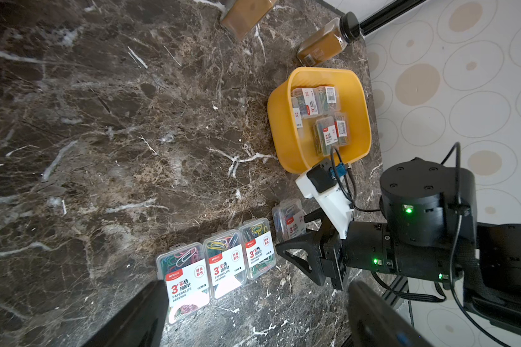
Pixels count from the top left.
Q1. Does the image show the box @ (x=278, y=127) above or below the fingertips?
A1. above

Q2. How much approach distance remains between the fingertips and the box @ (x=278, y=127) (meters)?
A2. 0.265

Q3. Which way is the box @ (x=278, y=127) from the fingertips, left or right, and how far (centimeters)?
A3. 3.6 to the right

